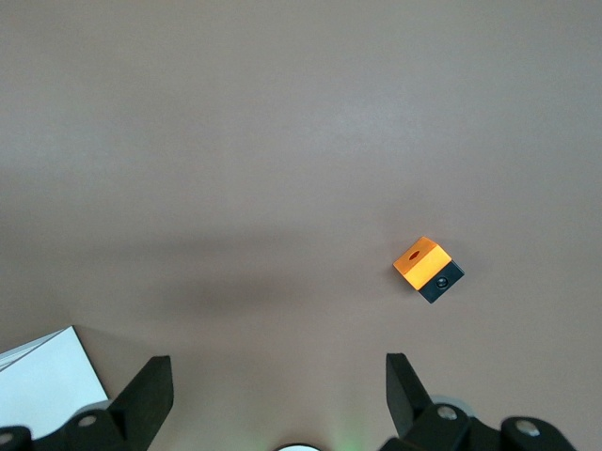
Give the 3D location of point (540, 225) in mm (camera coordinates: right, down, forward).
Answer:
(403, -2, 614)

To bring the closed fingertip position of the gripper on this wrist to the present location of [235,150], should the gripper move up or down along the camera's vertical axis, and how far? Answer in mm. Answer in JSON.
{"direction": "up", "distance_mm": 186}

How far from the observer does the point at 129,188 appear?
61.8cm

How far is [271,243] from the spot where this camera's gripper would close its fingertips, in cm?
46.8

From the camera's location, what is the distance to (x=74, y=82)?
23.25 inches

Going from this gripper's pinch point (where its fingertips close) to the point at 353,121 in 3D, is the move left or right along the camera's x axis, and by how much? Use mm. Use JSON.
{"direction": "right", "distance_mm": 92}

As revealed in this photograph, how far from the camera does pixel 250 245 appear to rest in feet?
2.067

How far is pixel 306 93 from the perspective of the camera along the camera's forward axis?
586 millimetres

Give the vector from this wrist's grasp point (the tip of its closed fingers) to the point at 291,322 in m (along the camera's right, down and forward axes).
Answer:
(-0.011, 0.112, 0.488)

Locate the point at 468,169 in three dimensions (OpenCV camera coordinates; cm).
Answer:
(27.5, -9.5, 60.1)

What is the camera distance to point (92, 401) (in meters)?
0.642

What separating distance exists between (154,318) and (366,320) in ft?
1.250

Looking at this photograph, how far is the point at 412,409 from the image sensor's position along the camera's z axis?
113mm

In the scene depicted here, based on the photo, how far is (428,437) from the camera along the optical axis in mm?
94

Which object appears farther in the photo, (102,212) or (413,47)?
(102,212)

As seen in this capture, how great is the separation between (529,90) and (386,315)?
1.438 feet

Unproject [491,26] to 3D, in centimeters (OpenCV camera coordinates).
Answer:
(29.4, -31.3, 56.3)

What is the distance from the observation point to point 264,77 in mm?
583

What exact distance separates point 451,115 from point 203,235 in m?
0.458

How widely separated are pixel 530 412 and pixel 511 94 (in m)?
0.573

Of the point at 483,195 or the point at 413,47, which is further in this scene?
the point at 483,195

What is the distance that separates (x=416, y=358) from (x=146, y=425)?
615 mm

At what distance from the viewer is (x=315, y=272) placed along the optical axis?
0.636 m

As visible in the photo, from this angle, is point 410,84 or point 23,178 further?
point 23,178

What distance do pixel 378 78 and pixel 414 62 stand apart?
6.1 cm
